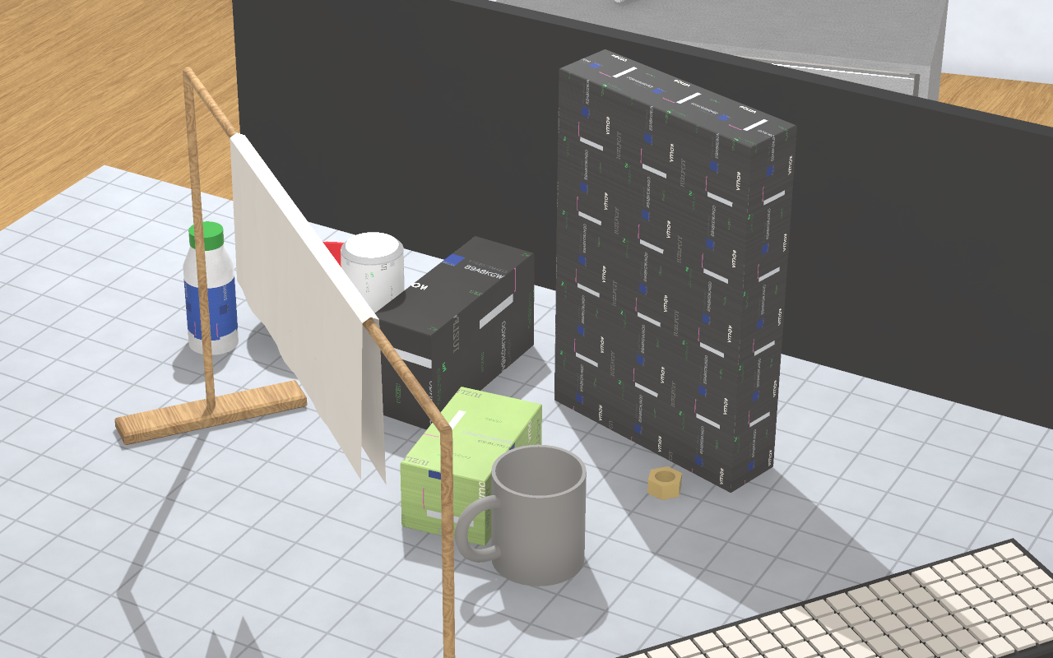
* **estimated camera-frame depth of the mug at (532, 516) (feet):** 6
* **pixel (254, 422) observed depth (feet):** 7
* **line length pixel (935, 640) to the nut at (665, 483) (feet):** 1
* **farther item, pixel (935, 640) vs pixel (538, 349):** pixel (538, 349)
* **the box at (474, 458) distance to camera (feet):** 6
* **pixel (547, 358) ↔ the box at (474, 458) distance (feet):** 1
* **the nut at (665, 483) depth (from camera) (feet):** 6
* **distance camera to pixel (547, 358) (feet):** 7
